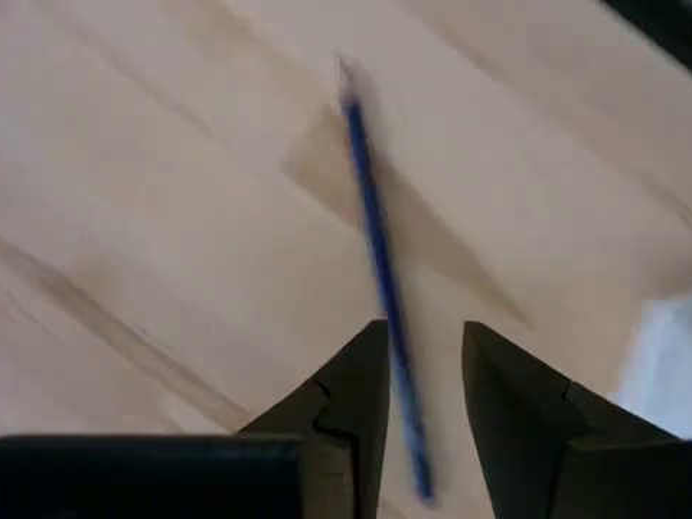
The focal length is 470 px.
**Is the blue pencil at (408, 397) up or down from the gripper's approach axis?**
down

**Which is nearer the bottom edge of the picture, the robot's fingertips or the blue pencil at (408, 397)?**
the blue pencil at (408, 397)

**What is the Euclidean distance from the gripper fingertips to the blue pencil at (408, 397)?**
7.8 centimeters

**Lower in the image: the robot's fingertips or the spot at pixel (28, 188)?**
the robot's fingertips

